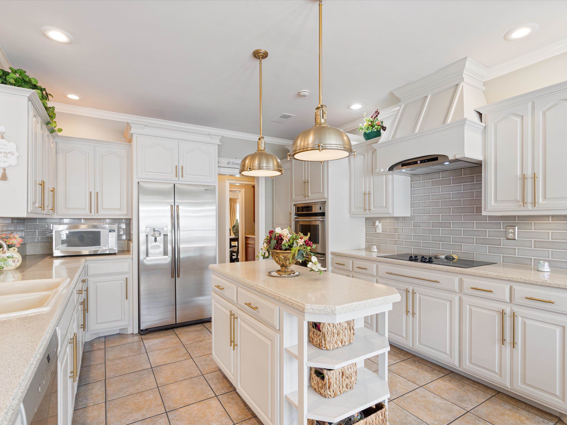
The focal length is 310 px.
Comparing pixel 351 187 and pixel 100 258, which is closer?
pixel 100 258

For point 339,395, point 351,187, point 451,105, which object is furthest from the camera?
point 351,187

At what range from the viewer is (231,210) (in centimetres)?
771

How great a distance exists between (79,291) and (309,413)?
209 cm

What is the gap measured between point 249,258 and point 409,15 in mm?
6136

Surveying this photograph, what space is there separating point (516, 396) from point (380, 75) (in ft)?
9.31

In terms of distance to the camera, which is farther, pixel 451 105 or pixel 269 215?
pixel 269 215

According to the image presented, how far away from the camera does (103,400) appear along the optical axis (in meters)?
2.29

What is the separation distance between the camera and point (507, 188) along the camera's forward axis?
8.10ft

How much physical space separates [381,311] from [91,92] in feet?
11.3

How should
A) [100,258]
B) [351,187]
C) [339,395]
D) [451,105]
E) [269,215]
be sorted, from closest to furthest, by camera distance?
[339,395] → [451,105] → [100,258] → [351,187] → [269,215]

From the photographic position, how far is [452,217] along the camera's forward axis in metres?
3.16

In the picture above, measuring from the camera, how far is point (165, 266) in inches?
147

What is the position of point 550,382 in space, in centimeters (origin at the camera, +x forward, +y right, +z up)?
(202, 177, -113)

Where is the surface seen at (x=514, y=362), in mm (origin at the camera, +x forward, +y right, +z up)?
(2188, 1656, -1076)

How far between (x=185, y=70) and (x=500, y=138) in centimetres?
275

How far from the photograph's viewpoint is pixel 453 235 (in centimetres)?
316

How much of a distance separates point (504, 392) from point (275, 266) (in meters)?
2.01

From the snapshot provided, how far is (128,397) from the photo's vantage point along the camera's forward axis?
91.7 inches

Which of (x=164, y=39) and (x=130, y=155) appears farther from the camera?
(x=130, y=155)

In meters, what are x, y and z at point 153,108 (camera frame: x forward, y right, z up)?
(3.66, -1.56, 1.24)

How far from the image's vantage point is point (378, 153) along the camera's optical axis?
132 inches

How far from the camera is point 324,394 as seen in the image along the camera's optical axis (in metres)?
1.64
